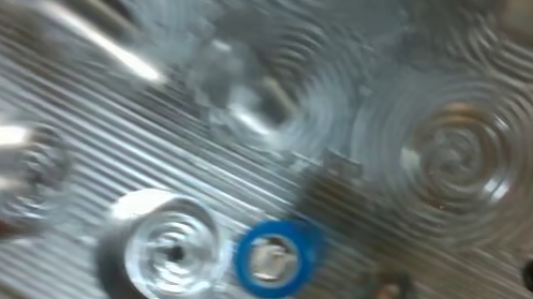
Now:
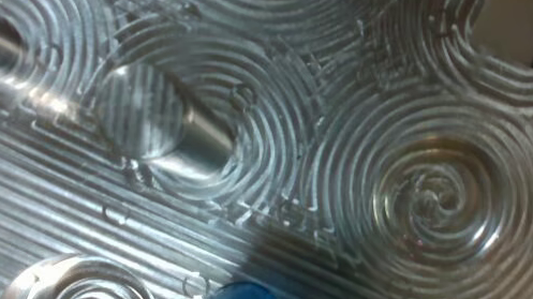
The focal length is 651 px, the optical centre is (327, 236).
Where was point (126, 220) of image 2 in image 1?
[205, 163]
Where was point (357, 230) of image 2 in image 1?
[390, 180]
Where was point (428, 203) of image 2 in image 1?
[450, 160]
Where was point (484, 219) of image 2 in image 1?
[494, 175]
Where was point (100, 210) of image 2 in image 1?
[185, 155]
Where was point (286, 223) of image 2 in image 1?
[333, 172]
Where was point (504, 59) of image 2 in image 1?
[519, 44]
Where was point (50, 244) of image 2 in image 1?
[144, 179]
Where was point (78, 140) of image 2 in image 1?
[172, 100]
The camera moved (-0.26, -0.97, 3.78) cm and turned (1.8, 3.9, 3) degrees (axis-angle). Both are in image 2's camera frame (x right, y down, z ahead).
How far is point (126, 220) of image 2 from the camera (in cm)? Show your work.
Same point in image 1: (205, 163)
Lens distortion: small
With the camera's turn undone = (205, 163) rotated by (-1.8, -3.9, -3) degrees = (156, 190)
Parallax in x = 156 − 126 = 30 px
Pixels from centre = 156 − 327 = -171 px
Depth = (focal length × move right − pixels from centre × move ahead) / parallax = (651 × (-0.26) − (-171) × 3.78) / 30 = (-169.26 − (-646.38)) / 30 = 477.12 / 30 = 15.9 cm
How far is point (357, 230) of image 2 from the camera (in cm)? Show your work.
Same point in image 1: (390, 180)
Lens distortion: small
With the camera's turn undone = (390, 180) rotated by (-1.8, -3.9, -3) degrees = (343, 199)
Parallax in y = 199 − 230 = -31 px
Pixels from centre = 199 − 236 = -37 px
Depth = (focal length × move down − pixels from centre × move ahead) / parallax = (651 × (-0.97) − (-37) × 3.78) / (-31) = (-631.47 − (-139.86)) / (-31) = -491.61 / (-31) = 15.9 cm
